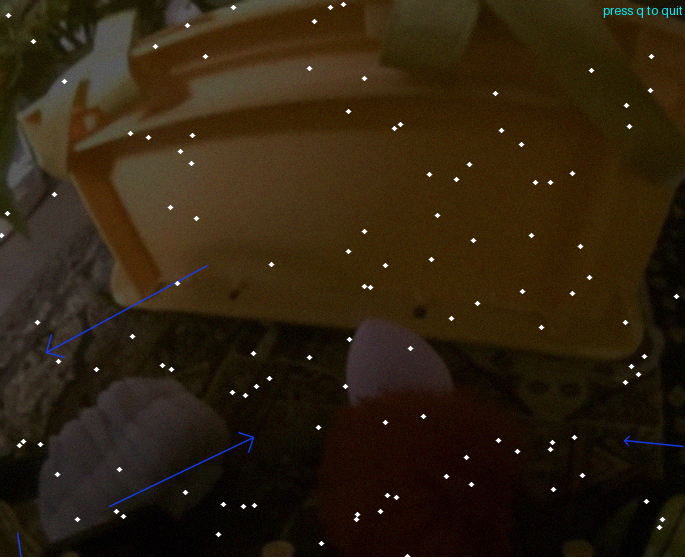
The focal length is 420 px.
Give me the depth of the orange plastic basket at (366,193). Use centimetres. 15.0
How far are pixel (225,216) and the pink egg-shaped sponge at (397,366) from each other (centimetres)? 10.2
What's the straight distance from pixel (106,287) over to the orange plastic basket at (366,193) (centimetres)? 21.9
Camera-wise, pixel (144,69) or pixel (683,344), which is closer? pixel (144,69)
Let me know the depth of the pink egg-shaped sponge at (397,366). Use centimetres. 13.4
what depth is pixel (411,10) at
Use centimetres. 8.3
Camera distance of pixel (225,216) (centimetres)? 18.1
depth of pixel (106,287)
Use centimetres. 27.1
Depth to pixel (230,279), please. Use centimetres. 21.3
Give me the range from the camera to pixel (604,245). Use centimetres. 12.6
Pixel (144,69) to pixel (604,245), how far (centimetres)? 17.1
